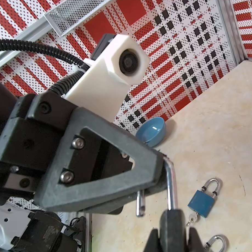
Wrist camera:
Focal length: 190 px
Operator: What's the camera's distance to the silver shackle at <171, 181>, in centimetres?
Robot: 9.0 cm
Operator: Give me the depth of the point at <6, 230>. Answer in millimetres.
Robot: 400 mm
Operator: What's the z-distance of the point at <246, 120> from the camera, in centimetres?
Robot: 42.5 cm
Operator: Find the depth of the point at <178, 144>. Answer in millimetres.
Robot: 534 mm
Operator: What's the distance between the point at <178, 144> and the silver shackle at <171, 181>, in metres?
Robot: 0.466 m
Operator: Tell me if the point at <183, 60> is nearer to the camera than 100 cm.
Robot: yes
